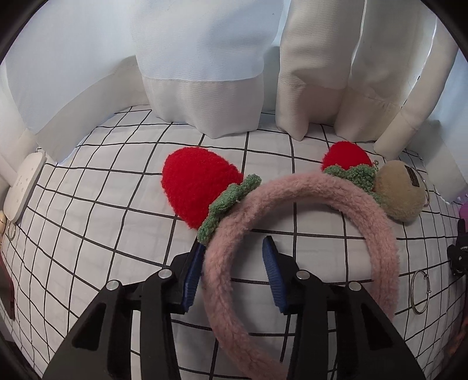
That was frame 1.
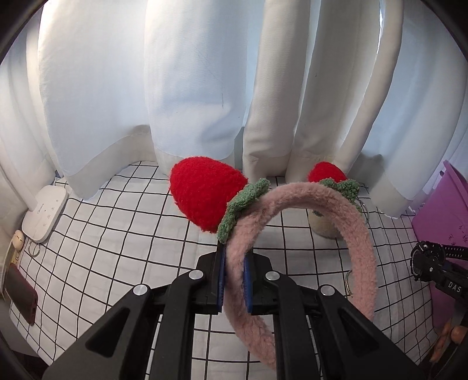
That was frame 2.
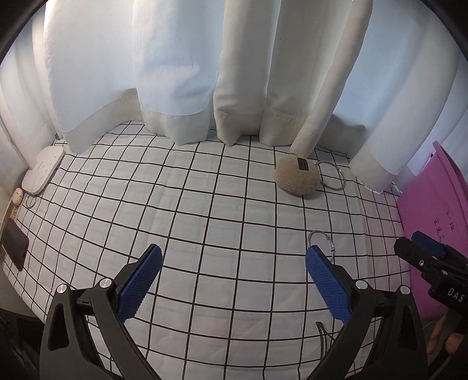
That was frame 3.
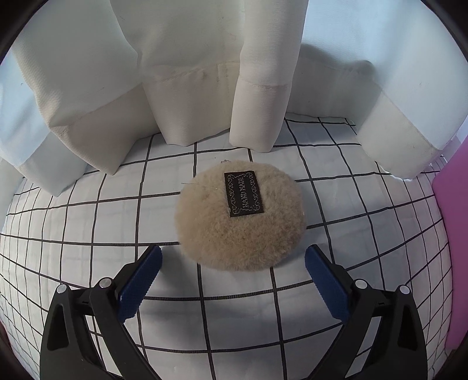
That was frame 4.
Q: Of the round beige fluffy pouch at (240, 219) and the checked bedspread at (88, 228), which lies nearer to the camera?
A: The round beige fluffy pouch
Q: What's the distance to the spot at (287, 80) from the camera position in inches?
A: 3.5 inches
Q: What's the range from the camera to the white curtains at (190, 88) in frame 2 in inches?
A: 7.1 inches
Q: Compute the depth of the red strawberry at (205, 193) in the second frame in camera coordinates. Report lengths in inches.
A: 4.6 inches
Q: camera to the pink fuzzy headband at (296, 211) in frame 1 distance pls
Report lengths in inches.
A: 5.6 inches
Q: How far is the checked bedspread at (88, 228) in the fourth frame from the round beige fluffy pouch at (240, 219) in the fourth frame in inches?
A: 5.5 inches
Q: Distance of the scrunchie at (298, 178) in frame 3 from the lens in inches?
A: 10.1 inches
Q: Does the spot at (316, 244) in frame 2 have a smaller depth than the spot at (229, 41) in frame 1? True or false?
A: False
